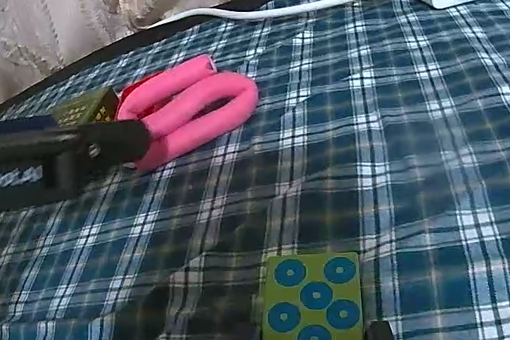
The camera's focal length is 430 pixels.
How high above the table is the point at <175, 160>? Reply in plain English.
Measured up from the table, the point at <175, 160> is at 0 millimeters.
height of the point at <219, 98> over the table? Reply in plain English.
Relative to the table, the height of the point at <219, 98> is 17 millimeters.
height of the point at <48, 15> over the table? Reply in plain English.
Relative to the table, the height of the point at <48, 15> is 76 millimeters.
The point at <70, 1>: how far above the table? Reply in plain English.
Relative to the table, the height of the point at <70, 1> is 78 millimeters.
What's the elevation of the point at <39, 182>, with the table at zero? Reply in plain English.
The point at <39, 182> is 74 millimeters above the table.
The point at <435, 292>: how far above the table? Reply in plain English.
Relative to the table, the height of the point at <435, 292> is 0 millimeters.
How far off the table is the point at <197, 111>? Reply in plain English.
Measured up from the table, the point at <197, 111> is at 18 millimeters.
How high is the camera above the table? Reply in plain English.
The camera is 126 millimeters above the table.
